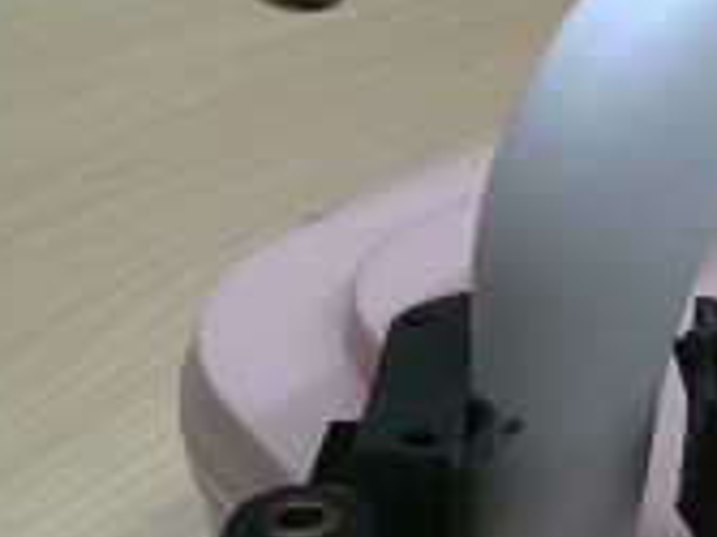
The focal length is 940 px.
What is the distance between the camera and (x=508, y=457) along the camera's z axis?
0.272 ft

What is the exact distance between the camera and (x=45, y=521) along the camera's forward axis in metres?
0.28

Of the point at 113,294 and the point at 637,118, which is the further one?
the point at 113,294

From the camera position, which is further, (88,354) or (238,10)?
(238,10)

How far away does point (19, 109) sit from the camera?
1.397 ft

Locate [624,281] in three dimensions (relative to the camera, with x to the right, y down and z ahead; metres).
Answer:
(0.022, 0.001, 0.075)

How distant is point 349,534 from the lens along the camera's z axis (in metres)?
0.07

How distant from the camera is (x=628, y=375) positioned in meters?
0.08

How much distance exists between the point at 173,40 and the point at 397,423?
16.73 inches

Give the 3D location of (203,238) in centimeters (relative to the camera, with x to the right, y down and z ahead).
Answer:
(-5.7, -1.1, 37.3)

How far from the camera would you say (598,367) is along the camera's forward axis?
0.08 m

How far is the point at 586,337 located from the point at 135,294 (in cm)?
29.0

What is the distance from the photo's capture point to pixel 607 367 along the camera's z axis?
78 mm

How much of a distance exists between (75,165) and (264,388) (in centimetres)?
29.5

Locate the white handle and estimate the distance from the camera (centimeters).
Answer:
[611, 332], 7.6 centimeters

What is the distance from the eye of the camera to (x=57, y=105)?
42.9 centimetres

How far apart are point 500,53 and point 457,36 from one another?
2.5 cm

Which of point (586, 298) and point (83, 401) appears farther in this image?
point (83, 401)
